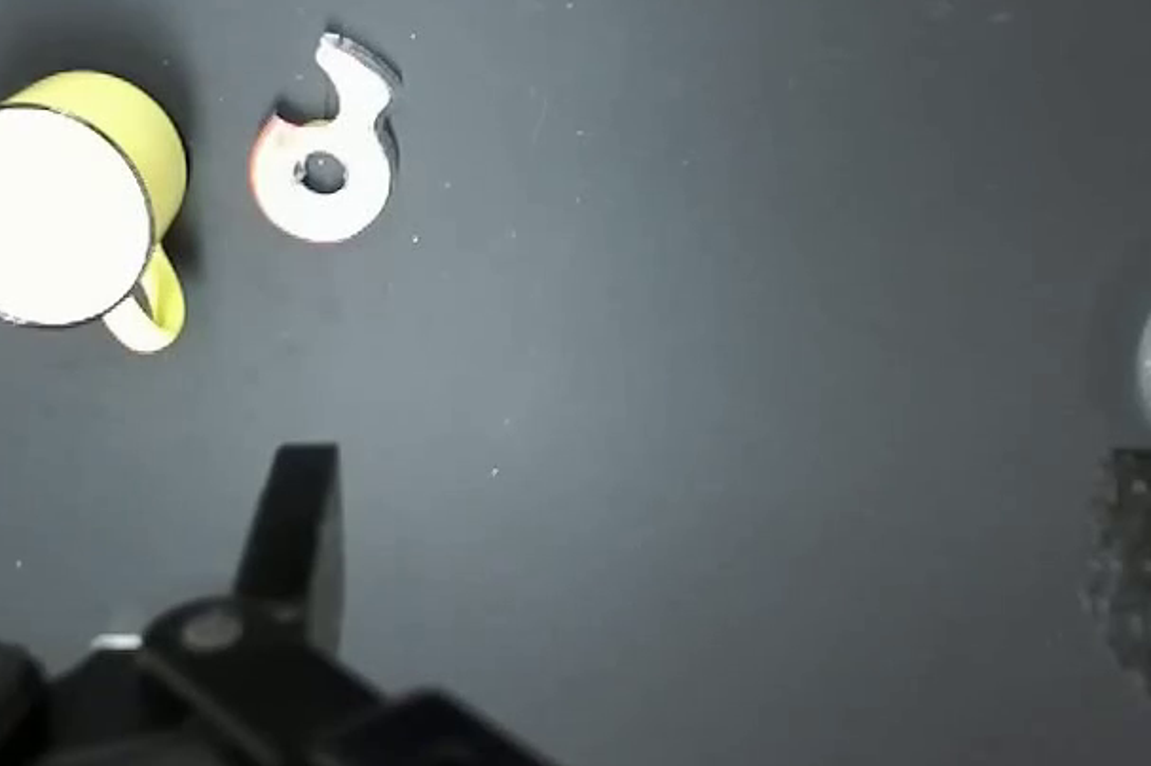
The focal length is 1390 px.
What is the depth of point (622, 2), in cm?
59.9
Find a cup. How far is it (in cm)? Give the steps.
Location: (54, 179)
Edges: (53, 325), (56, 77)
Size in the image = sqrt((56 - 53)^2 + (325 - 77)^2) = 248 px
Real size ≈ 10.7 cm
Distance = focal length * real size / size in the image = 1390 * 10.7 / 248 = 60.0 cm
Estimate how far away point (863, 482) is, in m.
0.688
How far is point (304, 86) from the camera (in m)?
0.620
